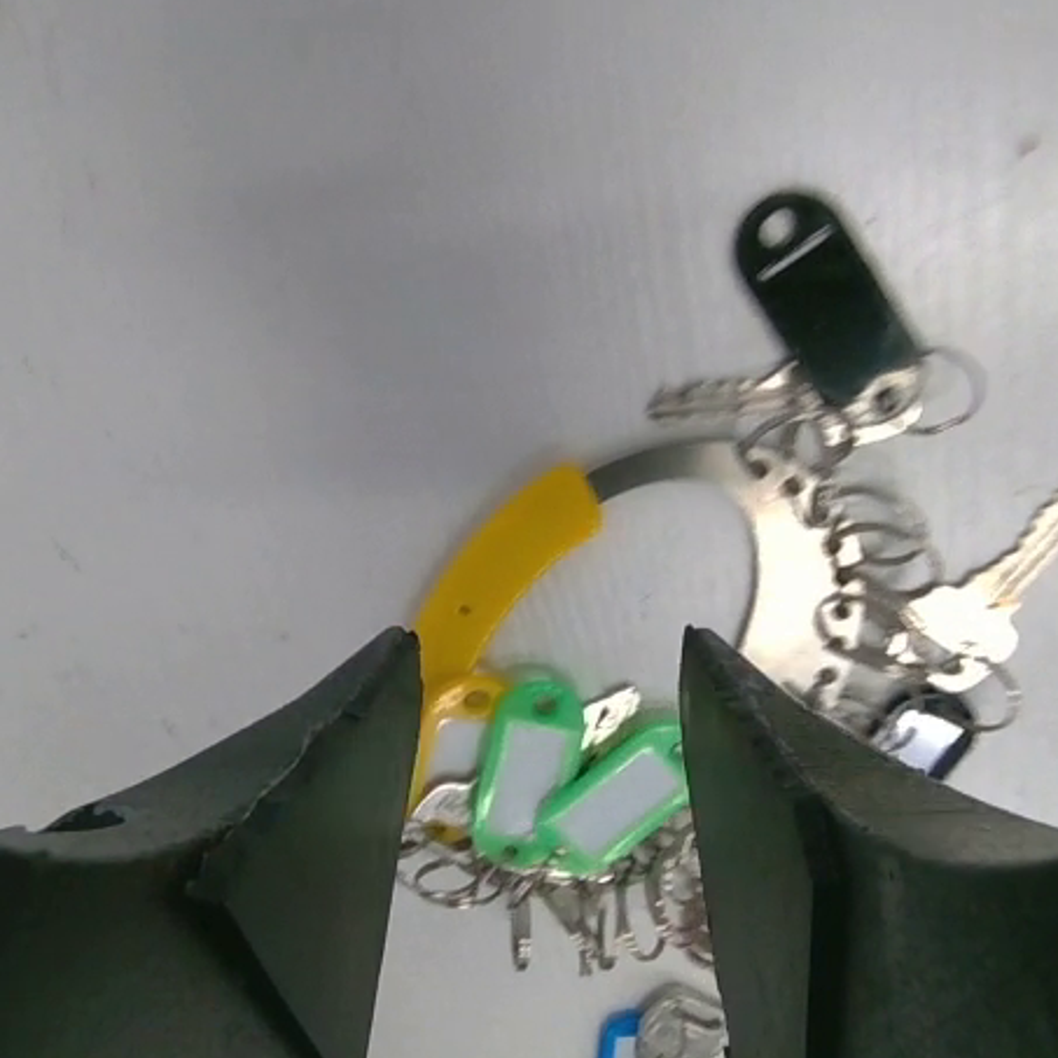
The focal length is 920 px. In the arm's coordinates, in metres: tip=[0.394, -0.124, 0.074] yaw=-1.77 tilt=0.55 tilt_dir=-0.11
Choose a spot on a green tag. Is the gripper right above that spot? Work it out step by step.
Green tag: pixel (622, 802)
Where the gripper would land: (570, 536)
Gap right in the image ≈ 0.013 m
Gap up in the image ≈ -0.068 m
Image right, in the arm's axes = (cos(yaw), sin(yaw)) = (cos(-1.77), sin(-1.77)) = (-0.198, -0.980)
Image up, in the arm's axes = (-sin(yaw), cos(yaw)) = (0.980, -0.198)
Move = gap right · image right + gap up · image up = 0.013 · (-0.198, -0.980) + (-0.068) · (0.980, -0.198) = (-0.069, 0.001) m
Goal = tip + move = (0.394, -0.124) + (-0.069, 0.001) = (0.325, -0.123) m
Length of the move = √((-0.069)² + 0.001²) = 0.069 m
Lined up (within 0.02 m)? 0.069 ≥ 0.02, so no
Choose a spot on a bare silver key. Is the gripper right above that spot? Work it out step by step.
Bare silver key: pixel (963, 617)
Where the gripper would land: (570, 536)
Gap right in the image ≈ 0.086 m
Gap up in the image ≈ -0.017 m
Image right, in the arm's axes = (cos(yaw), sin(yaw)) = (cos(-1.77), sin(-1.77)) = (-0.198, -0.980)
Image up, in the arm's axes = (-sin(yaw), cos(yaw)) = (0.980, -0.198)
Move = gap right · image right + gap up · image up = 0.086 · (-0.198, -0.980) + (-0.017) · (0.980, -0.198) = (-0.034, -0.081) m
Goal = tip + move = (0.394, -0.124) + (-0.034, -0.081) = (0.360, -0.205) m
Length of the move = √((-0.034)² + (-0.081)²) = 0.088 m
Lined up (within 0.02 m)? 0.088 ≥ 0.02, so no
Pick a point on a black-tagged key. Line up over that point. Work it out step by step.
Black-tagged key: pixel (802, 267)
Where the gripper would land: (570, 536)
Gap right in the image ≈ 0.045 m
Gap up in the image ≈ 0.056 m
Image right, in the arm's axes = (cos(yaw), sin(yaw)) = (cos(-1.77), sin(-1.77)) = (-0.198, -0.980)
Image up, in the arm's axes = (-sin(yaw), cos(yaw)) = (0.980, -0.198)
Move = gap right · image right + gap up · image up = 0.045 · (-0.198, -0.980) + 0.056 · (0.980, -0.198) = (0.046, -0.055) m
Goal = tip + move = (0.394, -0.124) + (0.046, -0.055) = (0.440, -0.179) m
Length of the move = √(0.046² + (-0.055)²) = 0.072 m
Lined up already (within 0.02 m)? 0.072 ≥ 0.02, so no
